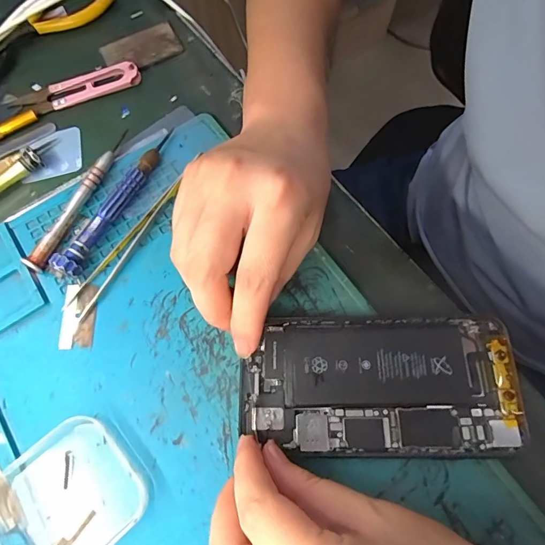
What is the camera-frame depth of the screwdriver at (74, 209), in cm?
26.1
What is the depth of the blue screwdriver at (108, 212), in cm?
25.7
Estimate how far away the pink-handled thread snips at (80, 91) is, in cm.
29.8
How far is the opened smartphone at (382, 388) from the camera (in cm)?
21.5
